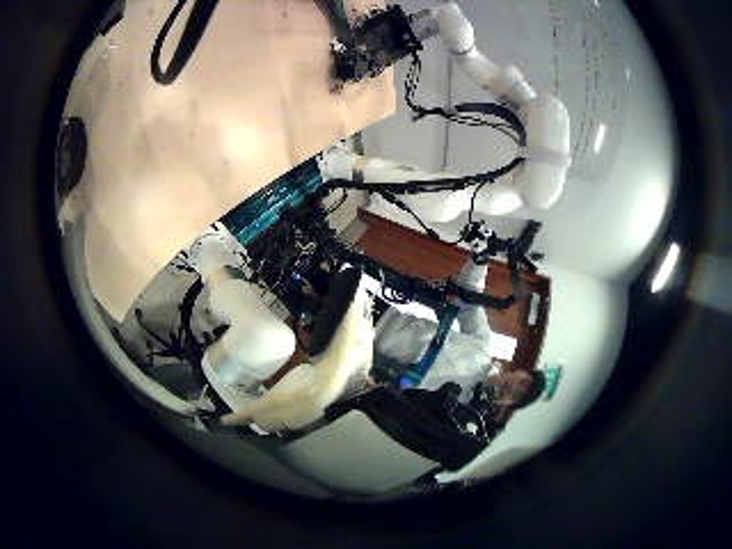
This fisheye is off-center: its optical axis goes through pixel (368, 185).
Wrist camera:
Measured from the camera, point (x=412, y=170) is 0.428 meters away.
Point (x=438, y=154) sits 1.219 meters from the camera.
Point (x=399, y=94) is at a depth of 1.135 meters.
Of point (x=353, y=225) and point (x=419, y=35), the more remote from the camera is point (x=353, y=225).
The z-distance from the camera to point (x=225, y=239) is 0.332 meters.
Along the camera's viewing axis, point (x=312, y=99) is 0.412 meters out.
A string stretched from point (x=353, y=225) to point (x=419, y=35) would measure 1.846 meters.
